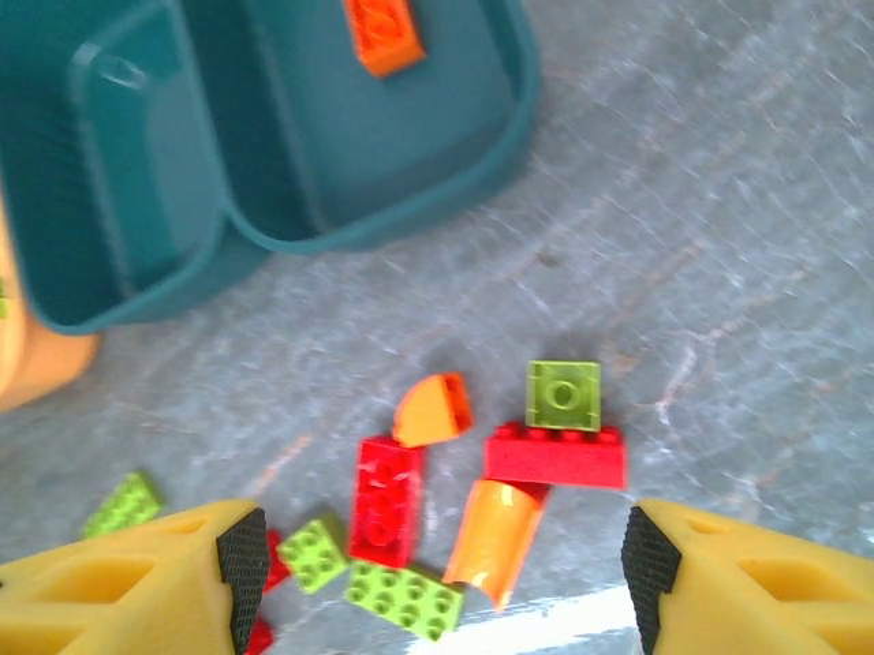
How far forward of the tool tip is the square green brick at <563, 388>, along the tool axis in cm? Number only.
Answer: 14.7
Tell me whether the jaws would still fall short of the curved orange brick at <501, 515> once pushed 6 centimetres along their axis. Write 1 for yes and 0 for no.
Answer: 1
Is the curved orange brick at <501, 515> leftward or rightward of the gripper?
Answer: right
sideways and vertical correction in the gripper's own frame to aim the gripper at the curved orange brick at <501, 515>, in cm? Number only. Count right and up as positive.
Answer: [2.8, -11.9]
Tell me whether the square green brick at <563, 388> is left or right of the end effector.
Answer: right
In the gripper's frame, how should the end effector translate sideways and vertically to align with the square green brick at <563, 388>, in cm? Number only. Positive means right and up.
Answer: [5.7, -6.7]
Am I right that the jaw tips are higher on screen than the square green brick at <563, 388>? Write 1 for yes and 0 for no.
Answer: 0
